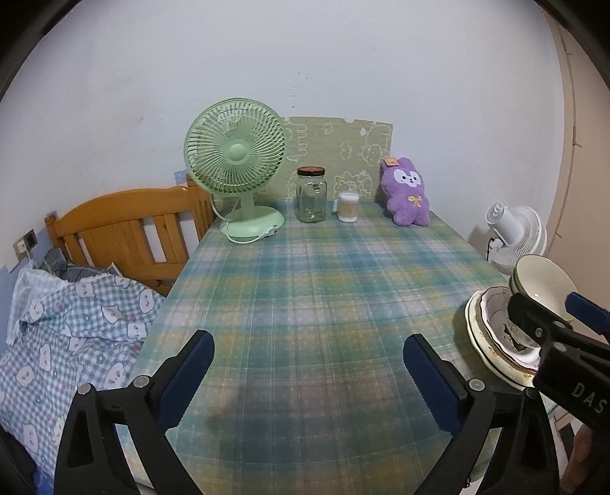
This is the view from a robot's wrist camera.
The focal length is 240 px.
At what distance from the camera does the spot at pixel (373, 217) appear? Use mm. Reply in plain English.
The spot at pixel (373, 217) is at a depth of 649 mm.
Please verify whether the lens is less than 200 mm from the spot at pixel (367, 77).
Nope.
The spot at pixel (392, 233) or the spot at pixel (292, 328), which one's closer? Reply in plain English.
Looking at the spot at pixel (292, 328) and the spot at pixel (392, 233), the camera sits closer to the spot at pixel (292, 328).
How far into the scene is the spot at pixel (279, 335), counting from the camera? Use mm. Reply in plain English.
From the viewpoint of this photo, the spot at pixel (279, 335) is 307 mm away.
